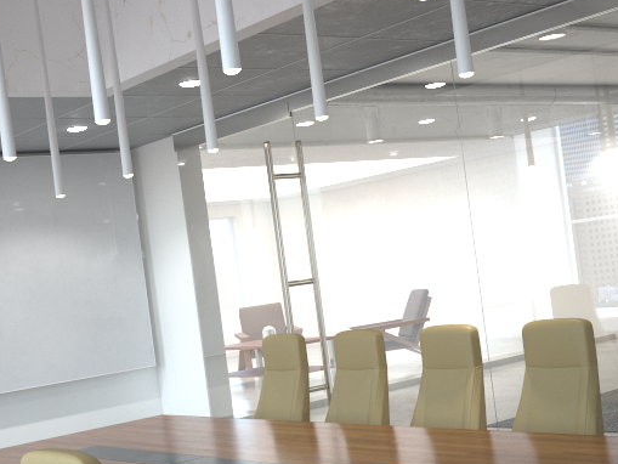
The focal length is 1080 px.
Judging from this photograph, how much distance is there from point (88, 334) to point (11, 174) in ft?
6.32

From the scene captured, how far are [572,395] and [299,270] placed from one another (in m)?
4.75

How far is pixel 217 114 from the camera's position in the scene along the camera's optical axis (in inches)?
426

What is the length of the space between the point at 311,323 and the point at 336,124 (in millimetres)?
1912

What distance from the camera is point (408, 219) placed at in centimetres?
920

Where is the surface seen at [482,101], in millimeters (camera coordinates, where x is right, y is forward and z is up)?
(1338, 8525, 1007)

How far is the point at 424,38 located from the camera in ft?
27.8

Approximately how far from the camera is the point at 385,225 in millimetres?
9415

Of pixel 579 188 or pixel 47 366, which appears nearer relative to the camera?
pixel 579 188

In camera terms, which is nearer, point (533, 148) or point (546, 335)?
point (546, 335)

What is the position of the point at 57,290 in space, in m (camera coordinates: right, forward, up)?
(-2.73, 11.51, -0.64)

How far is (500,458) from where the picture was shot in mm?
4872

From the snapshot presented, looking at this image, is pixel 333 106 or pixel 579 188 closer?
pixel 579 188

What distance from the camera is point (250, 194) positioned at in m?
10.8

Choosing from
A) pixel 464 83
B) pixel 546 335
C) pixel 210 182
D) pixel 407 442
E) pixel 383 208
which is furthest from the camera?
pixel 210 182

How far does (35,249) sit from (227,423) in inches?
197

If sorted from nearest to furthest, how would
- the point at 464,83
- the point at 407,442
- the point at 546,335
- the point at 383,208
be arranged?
the point at 407,442
the point at 546,335
the point at 464,83
the point at 383,208

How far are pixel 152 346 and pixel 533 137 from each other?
223 inches

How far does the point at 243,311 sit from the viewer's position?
435 inches

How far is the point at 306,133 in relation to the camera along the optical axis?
10106mm

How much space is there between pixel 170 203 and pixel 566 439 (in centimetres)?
747

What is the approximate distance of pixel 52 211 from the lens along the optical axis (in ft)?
38.0

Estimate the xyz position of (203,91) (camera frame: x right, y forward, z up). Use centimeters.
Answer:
(-64, 648, 84)
